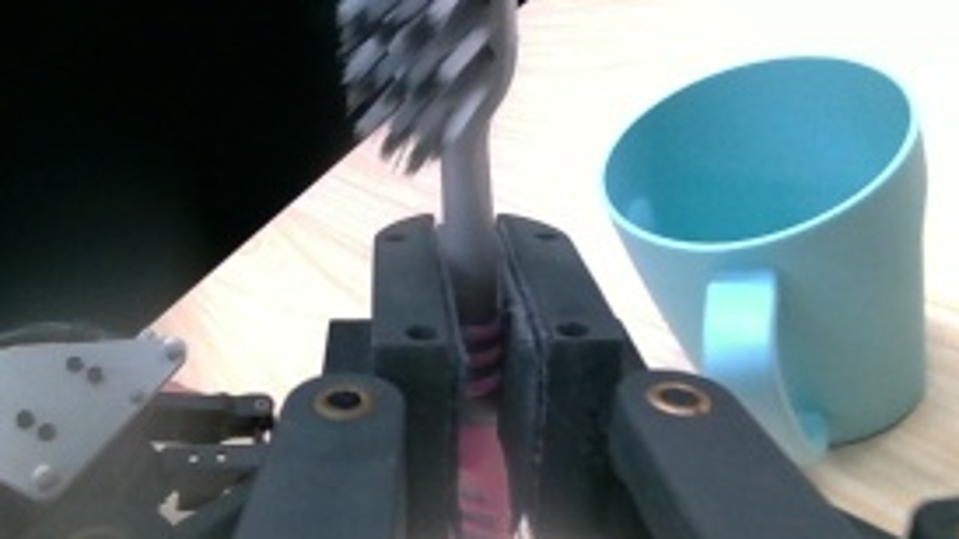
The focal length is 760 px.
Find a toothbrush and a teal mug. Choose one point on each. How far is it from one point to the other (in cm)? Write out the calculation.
Toothbrush: at (439, 43), depth ≈ 7.9 cm
Teal mug: at (768, 166), depth ≈ 26.2 cm
Difference across the image ≈ 12.4 cm
Depth difference = 26.2 - 7.9 = 18.3 cm
Straight-line distance = √(difference across the image² + depth difference²) = √(12.4² + 18.3²) = 22.1 cm
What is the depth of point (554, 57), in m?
0.55
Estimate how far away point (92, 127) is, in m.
1.14
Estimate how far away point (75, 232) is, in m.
1.16
